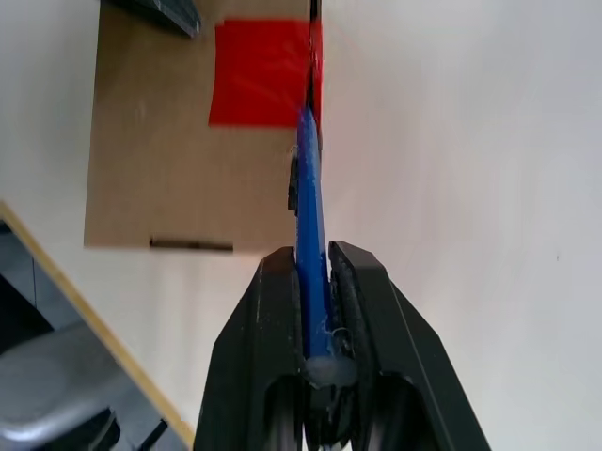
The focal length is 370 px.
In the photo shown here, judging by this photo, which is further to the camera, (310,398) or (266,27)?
(266,27)

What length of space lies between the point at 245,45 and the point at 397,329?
12.9cm

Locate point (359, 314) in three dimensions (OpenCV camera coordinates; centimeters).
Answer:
(1.1, 1.6, 6.6)

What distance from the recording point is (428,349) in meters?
0.061

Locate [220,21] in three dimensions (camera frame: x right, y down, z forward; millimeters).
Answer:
(-30, -82, 148)

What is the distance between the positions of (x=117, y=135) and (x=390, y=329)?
12.9cm

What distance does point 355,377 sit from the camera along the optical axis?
0.061 m

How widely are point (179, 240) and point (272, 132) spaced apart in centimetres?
5.6

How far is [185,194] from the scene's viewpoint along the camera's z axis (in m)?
0.145

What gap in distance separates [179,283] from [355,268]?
162 millimetres

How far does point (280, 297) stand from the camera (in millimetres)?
69

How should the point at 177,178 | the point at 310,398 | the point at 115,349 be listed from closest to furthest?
the point at 310,398
the point at 177,178
the point at 115,349

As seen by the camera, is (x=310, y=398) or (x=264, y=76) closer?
(x=310, y=398)

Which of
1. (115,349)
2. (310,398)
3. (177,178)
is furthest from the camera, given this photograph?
(115,349)

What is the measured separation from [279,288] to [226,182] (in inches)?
3.29

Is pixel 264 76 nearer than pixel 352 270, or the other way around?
pixel 352 270

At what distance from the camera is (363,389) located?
0.060 meters

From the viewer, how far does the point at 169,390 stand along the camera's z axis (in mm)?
212

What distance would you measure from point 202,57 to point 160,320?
0.477 feet

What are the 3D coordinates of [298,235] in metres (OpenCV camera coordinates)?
(0.001, 0.002, 0.088)

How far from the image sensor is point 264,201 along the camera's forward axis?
0.144 metres

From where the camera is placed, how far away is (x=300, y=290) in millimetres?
75

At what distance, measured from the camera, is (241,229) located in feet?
0.474
